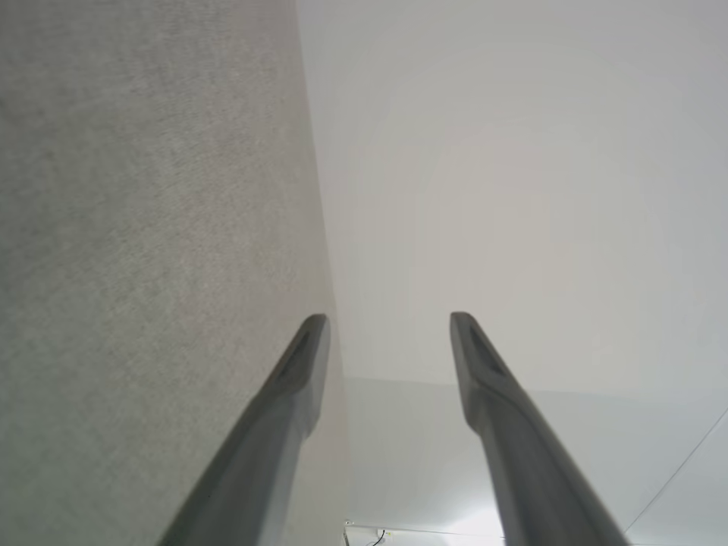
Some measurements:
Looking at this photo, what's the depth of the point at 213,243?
It's roughly 21.0 cm from the lens.
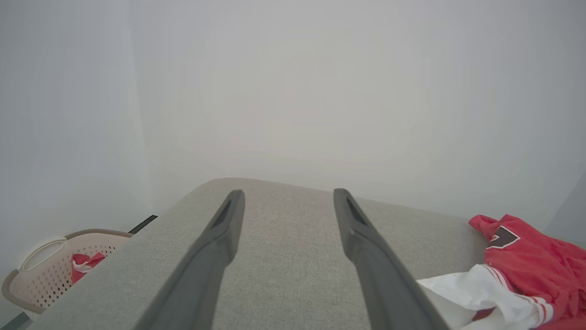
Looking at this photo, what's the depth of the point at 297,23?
It's roughly 53.9 cm from the lens.
